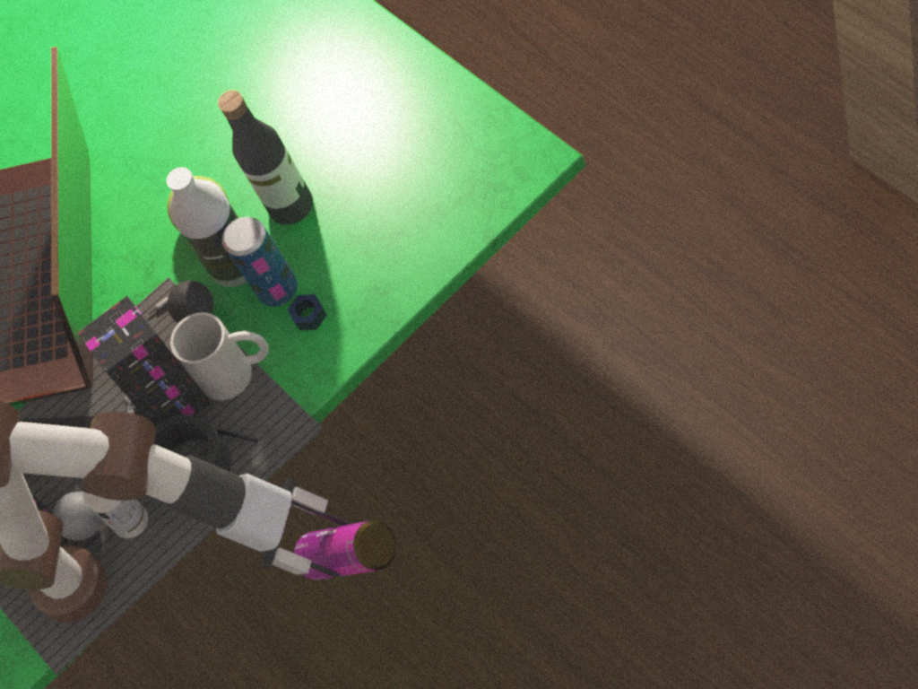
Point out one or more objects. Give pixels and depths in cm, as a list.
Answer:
- can [260, 261]: 232.8 cm
- box [142, 363]: 224.0 cm

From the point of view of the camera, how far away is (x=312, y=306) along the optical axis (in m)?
2.405

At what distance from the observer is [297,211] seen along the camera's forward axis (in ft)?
8.053

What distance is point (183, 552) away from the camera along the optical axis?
2.291 m

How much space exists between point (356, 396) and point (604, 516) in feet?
1.584

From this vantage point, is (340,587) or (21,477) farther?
(340,587)

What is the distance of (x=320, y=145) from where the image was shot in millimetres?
2519

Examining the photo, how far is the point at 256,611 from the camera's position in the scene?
3.158 metres

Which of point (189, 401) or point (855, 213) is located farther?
point (855, 213)

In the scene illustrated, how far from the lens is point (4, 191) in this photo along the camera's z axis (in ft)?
8.481

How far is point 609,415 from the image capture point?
3.173m

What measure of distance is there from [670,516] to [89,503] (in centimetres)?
111.9

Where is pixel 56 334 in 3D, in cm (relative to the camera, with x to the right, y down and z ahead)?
(-50.1, -1.3, 246.1)

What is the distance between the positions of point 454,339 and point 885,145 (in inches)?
30.19

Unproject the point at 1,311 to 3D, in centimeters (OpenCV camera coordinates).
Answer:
(-57.7, -4.1, 249.5)

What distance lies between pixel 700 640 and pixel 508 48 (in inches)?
46.15

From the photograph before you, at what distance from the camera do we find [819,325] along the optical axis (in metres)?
3.161
